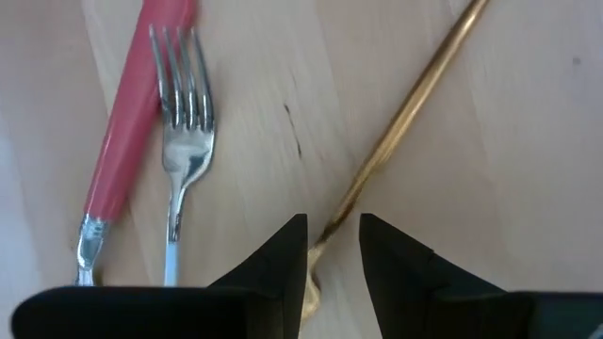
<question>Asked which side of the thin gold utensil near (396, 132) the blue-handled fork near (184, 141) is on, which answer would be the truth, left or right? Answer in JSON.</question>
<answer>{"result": "left"}</answer>
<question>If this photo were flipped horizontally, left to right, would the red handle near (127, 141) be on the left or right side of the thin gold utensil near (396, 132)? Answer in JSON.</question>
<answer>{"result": "right"}</answer>
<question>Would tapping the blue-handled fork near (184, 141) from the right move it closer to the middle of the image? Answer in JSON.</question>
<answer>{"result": "no"}</answer>
